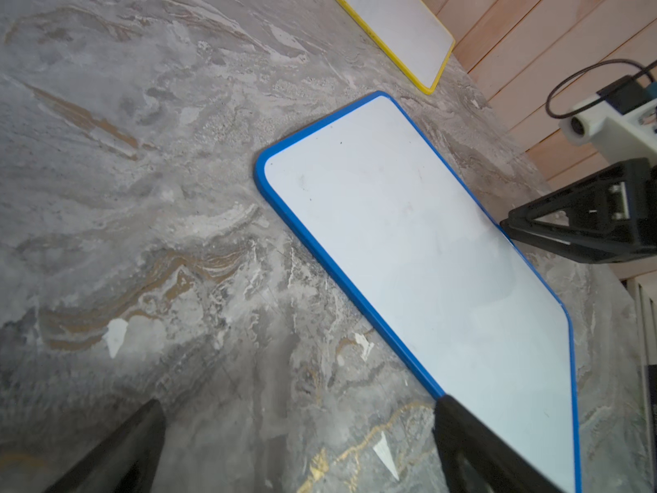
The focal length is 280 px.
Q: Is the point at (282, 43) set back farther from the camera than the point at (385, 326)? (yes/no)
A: yes
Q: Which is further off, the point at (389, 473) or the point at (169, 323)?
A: the point at (389, 473)
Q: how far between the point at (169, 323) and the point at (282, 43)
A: 23.2 cm
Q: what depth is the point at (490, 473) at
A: 7.0 cm
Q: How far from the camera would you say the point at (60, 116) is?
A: 11.1 cm
